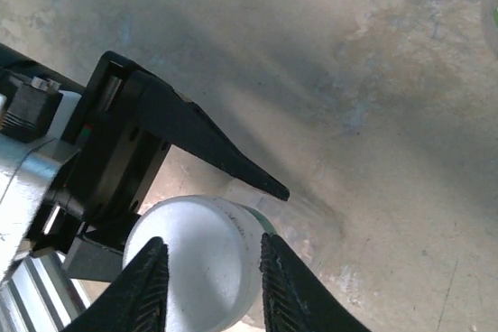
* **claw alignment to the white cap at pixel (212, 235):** left 0.1 cm; up 0.2 cm
